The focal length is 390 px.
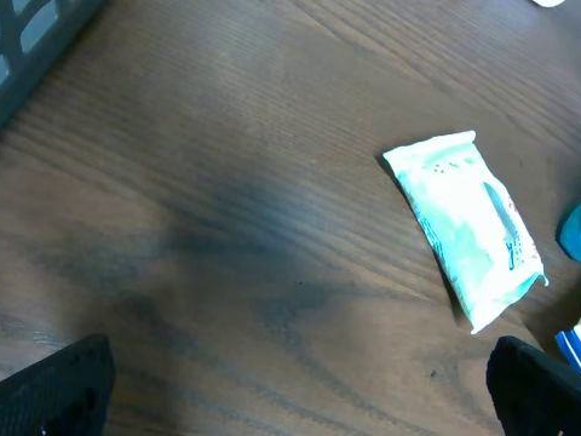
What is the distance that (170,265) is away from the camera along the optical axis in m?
0.193

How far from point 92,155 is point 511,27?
409 millimetres

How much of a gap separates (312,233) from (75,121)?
13.7 cm

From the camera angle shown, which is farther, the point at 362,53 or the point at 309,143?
the point at 362,53

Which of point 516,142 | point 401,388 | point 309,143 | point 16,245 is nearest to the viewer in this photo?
point 16,245

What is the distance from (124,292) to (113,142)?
0.077 metres

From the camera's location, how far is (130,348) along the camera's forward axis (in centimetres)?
17.5

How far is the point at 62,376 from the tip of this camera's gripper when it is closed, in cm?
4.9

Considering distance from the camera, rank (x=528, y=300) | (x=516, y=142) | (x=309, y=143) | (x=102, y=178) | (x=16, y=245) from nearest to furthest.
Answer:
(x=16, y=245) < (x=102, y=178) < (x=309, y=143) < (x=528, y=300) < (x=516, y=142)

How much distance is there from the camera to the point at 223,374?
18.6cm

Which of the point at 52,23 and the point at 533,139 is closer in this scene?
the point at 52,23

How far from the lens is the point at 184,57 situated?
0.774ft

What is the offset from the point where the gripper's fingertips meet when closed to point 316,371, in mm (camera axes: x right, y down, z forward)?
(13, 46, 108)

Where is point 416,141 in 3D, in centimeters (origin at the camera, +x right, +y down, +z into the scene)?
(9.2, -5.6, 28.5)

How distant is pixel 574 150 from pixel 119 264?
1.290ft

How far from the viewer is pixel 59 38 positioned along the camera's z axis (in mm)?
188

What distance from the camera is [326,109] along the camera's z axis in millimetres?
263

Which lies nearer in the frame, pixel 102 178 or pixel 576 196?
pixel 102 178

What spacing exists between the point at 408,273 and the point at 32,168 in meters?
0.211

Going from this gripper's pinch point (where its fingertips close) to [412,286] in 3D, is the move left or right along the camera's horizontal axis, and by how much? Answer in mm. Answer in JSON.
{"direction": "right", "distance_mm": 74}

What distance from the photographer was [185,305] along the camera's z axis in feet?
0.623

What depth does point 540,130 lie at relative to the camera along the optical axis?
0.347 metres

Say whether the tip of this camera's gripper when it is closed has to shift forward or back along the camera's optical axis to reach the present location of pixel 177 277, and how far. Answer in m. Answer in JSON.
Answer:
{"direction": "forward", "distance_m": 0.097}

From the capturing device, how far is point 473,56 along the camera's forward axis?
1.142 feet

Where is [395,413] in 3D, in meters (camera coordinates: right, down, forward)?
(0.057, 0.106, 0.211)

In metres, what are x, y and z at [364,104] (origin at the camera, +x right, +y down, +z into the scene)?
(0.053, -0.080, 0.278)

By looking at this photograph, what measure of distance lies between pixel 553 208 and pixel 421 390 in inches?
7.94
